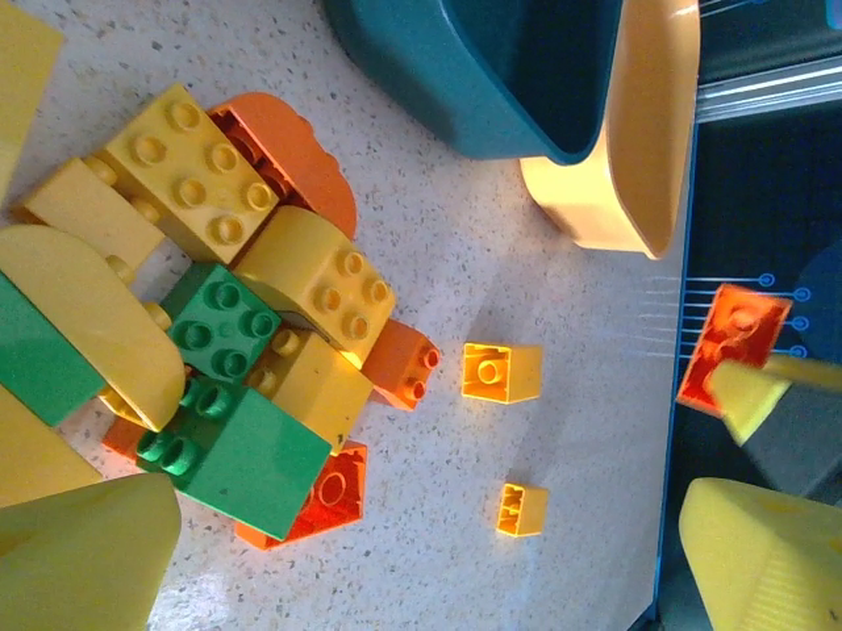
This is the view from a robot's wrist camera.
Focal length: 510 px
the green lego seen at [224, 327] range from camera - 0.17 meters
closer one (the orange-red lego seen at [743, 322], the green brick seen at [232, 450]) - The green brick
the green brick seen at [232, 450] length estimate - 0.04 meters
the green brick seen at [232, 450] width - 0.03 meters
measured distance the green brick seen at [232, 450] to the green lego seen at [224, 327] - 0.04 meters
